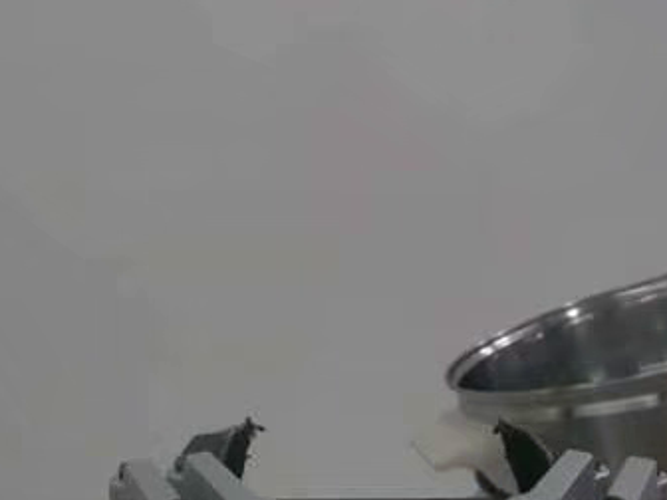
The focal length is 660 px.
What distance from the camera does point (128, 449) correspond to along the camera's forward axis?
687 mm

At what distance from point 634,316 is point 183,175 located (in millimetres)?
459

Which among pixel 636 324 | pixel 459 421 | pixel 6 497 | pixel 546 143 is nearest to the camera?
pixel 459 421

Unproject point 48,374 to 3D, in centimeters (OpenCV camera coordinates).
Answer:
(-29.7, 13.0, 67.8)

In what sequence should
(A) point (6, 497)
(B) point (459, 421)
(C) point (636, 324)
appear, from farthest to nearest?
(A) point (6, 497) → (C) point (636, 324) → (B) point (459, 421)

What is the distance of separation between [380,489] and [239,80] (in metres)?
0.476

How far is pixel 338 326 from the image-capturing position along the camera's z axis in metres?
0.727

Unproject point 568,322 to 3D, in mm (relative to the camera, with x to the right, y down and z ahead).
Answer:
(205, 63, 565)

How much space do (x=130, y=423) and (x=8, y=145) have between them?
31.0 centimetres

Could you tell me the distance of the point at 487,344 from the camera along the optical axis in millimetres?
534

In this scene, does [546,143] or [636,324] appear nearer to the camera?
[636,324]

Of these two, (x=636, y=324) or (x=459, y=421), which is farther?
(x=636, y=324)

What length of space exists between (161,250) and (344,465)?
31.1 cm

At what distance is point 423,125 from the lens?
0.740 metres

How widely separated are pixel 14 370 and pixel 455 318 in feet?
1.575

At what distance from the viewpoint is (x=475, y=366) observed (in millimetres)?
506

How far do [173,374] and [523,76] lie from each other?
0.519m

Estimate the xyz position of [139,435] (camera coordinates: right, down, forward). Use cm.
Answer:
(-20.8, 19.9, 69.2)

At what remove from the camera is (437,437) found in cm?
41.6

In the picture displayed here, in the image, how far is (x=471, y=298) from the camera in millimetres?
755

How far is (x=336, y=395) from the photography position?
28.63 inches

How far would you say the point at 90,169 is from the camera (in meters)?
0.680

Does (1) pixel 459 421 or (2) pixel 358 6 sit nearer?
(1) pixel 459 421
